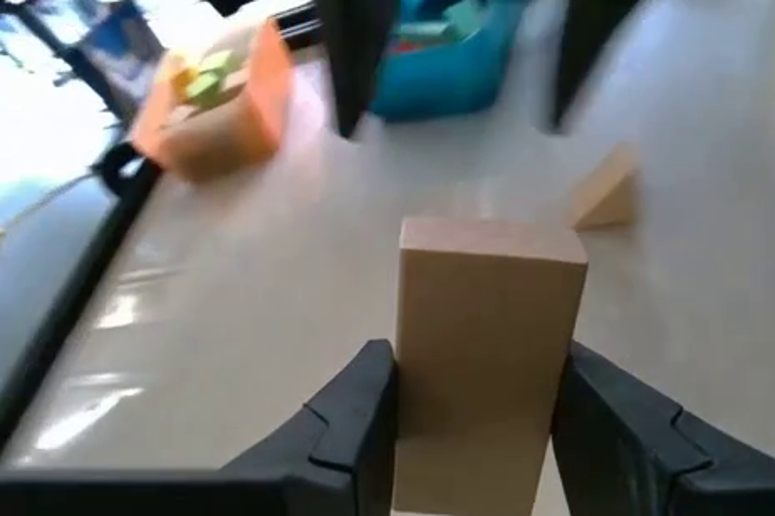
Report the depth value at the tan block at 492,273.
8.4 centimeters

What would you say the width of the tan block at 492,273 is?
2.7 centimeters

